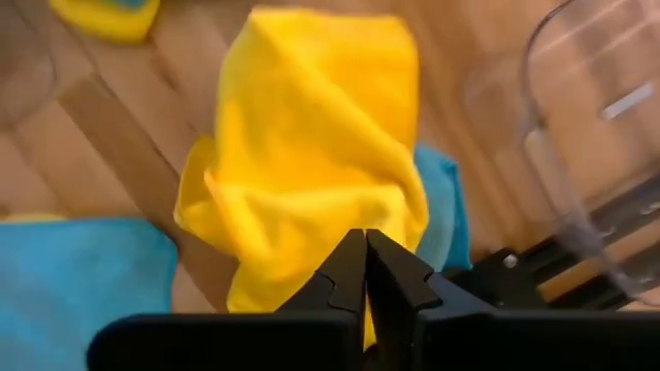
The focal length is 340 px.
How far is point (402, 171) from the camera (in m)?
0.198
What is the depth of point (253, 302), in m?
0.202
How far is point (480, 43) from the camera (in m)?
0.248
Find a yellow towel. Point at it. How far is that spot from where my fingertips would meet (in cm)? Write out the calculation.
Where the fingertips would meet: at (367, 244), depth ~ 10.9 cm
Yellow towel: at (309, 174), depth ~ 19.7 cm
Ahead = object depth - fingertip depth = 19.7 - 10.9 = 8.8 cm
Right of the fingertips ~ -2.5 cm
Down from the fingertips ~ -2.6 cm
Distance = sqrt(ahead**2 + right**2 + down**2) = sqrt(8.8**2 + (-2.5)**2 + (-2.6)**2) = 9.5 cm
